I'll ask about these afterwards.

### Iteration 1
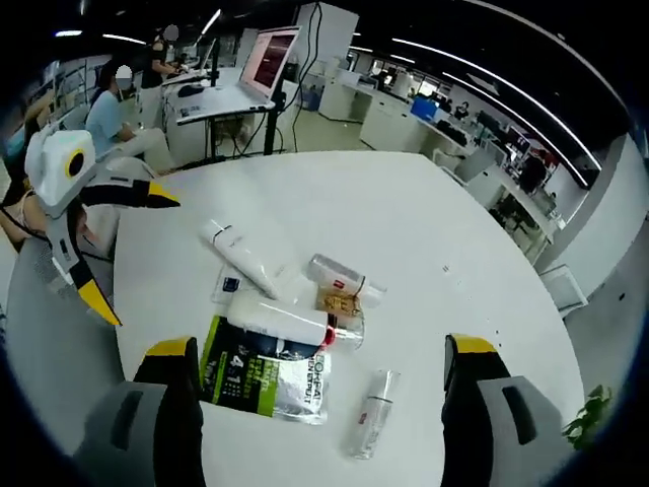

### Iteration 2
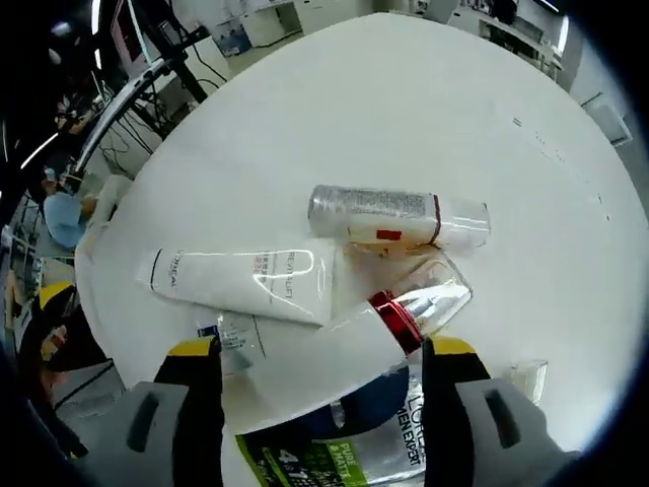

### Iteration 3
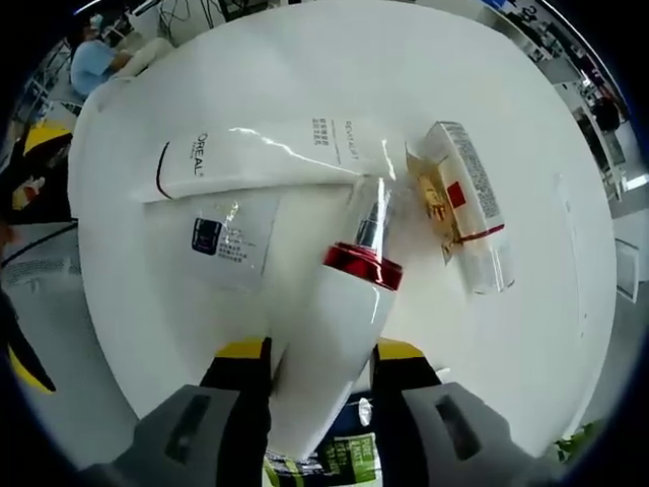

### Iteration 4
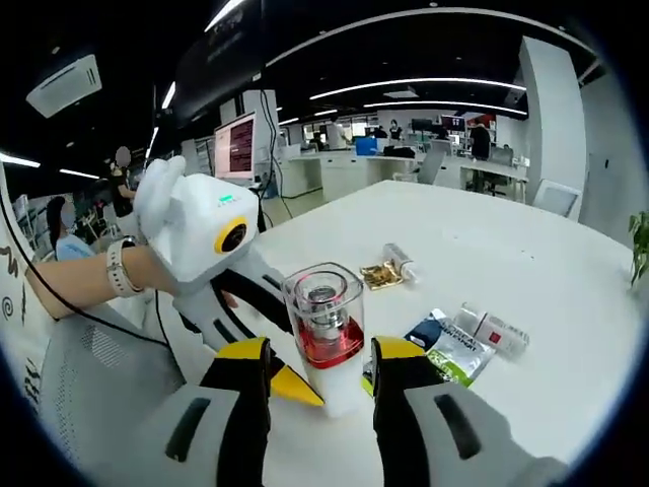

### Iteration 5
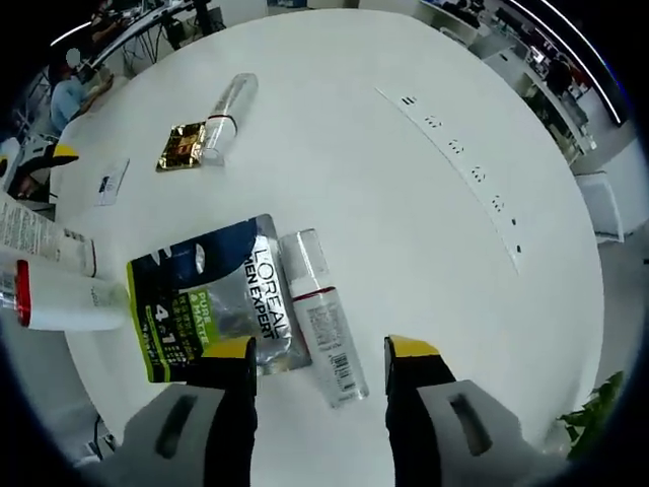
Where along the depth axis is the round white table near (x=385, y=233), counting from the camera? Approx. 0.167 meters.
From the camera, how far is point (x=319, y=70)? Approx. 0.220 meters.
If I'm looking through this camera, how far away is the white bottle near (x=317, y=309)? Approx. 0.123 meters.
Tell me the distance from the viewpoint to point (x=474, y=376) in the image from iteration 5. Approx. 0.139 meters.
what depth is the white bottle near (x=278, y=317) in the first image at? Approx. 0.228 meters.
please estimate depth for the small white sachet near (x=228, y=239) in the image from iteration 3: Approx. 0.130 meters.
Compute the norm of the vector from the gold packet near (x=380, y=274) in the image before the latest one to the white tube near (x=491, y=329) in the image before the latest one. Approx. 0.223 meters.
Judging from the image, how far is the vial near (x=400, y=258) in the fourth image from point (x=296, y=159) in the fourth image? Approx. 3.154 meters.
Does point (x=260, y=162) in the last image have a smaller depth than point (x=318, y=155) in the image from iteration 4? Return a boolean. True
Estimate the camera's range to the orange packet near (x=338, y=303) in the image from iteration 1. Approx. 0.285 meters.
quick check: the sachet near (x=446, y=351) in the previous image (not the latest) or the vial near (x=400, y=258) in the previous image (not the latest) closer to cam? The sachet.
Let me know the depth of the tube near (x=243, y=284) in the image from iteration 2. Approx. 0.139 meters.
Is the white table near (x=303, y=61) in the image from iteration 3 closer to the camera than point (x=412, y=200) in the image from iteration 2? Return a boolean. False
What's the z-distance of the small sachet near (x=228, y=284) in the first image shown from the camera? Approx. 0.279 meters.
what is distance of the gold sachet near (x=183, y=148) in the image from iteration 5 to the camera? Approx. 0.178 meters.
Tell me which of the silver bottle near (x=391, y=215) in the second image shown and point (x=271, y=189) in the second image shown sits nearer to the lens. The silver bottle near (x=391, y=215) in the second image shown.
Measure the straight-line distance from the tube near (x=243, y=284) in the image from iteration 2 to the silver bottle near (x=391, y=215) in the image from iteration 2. Approx. 0.106 meters.
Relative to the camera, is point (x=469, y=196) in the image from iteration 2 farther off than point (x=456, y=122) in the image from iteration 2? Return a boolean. False
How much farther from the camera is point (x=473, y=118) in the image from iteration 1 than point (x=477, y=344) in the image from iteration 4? 3.145 meters.
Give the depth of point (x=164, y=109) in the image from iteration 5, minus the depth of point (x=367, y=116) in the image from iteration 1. -2.216 meters.
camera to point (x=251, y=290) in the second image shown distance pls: Approx. 0.138 meters.
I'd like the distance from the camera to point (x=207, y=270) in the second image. Approx. 0.140 meters.
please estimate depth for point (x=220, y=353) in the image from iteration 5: Approx. 0.082 meters.
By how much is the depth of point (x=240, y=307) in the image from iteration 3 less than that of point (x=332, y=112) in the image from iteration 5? 0.072 meters.
